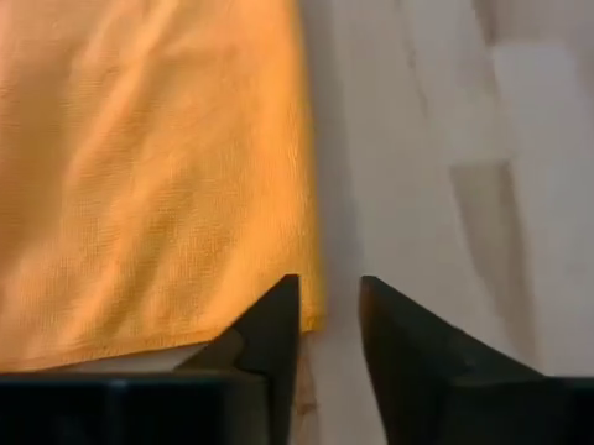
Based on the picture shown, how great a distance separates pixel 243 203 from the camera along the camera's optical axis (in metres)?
0.200

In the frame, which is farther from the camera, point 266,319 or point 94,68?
point 94,68

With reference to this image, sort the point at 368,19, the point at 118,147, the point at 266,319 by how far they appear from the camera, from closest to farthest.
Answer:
the point at 266,319, the point at 118,147, the point at 368,19

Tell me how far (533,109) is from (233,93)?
166 millimetres

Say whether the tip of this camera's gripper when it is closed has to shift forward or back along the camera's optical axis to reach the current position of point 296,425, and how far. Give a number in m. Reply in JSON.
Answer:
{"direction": "forward", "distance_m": 0.058}

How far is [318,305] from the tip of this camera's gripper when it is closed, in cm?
7.5

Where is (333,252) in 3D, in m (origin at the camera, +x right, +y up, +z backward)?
(0.018, -0.015, -0.192)

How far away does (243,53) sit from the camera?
0.758 feet

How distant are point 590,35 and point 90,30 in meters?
0.297

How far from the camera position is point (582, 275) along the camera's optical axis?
188 mm

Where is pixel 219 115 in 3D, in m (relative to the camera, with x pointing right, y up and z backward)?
(-0.042, 0.058, -0.217)

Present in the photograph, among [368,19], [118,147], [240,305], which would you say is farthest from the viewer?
[368,19]

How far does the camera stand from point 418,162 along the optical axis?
0.208 metres

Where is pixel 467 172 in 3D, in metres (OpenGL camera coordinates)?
(0.088, 0.026, -0.206)

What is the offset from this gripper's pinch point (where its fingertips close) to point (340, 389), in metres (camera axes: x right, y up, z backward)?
(0.008, -0.052, -0.063)

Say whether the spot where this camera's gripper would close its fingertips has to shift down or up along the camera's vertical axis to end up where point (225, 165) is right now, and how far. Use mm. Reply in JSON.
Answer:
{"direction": "up", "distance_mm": 50}

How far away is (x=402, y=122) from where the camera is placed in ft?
0.708

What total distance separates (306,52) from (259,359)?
0.680ft

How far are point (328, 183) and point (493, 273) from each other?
9.0 cm

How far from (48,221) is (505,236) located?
0.737 feet

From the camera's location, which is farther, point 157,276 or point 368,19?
point 368,19

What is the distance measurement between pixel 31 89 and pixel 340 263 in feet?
0.642

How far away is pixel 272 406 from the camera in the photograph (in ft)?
0.204

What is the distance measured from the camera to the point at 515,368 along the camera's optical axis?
60mm

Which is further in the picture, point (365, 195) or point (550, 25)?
point (550, 25)

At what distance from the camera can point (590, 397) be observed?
0.035 meters

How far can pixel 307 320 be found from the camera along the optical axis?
18.0 centimetres
